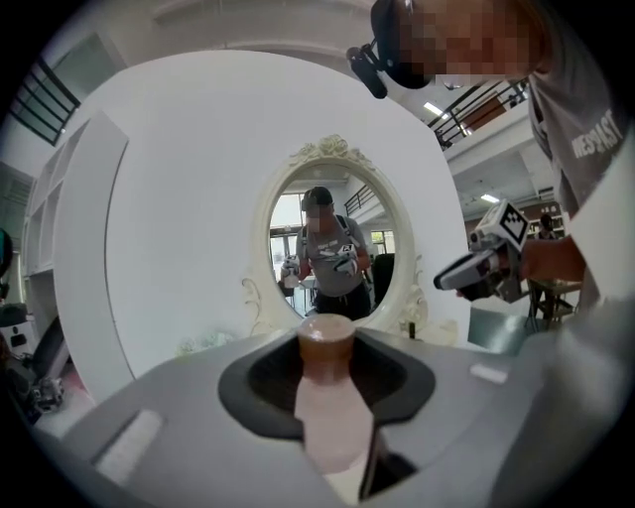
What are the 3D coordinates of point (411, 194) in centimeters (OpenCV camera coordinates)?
(38.7, -25.2, 54.5)

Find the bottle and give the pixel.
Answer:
(330,406)

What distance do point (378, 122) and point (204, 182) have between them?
765 millimetres

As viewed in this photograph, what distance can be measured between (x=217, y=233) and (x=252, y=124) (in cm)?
40.2

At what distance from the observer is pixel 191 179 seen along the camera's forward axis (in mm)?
358

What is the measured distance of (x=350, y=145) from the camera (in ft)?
1.54

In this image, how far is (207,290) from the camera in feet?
1.18

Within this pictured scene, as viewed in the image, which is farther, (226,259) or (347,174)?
(347,174)

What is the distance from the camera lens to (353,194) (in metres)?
0.50

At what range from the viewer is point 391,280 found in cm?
53.9

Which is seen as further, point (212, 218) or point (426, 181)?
point (426, 181)

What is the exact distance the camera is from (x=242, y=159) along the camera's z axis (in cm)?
38.9

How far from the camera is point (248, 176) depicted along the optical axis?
15.39 inches

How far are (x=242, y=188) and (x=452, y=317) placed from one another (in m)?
1.13

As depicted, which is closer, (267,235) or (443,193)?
(267,235)

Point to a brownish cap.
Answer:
[326, 338]

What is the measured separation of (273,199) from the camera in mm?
400

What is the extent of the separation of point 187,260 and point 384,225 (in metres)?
0.66

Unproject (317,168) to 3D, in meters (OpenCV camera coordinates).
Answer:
(-0.006, -0.288, 0.455)
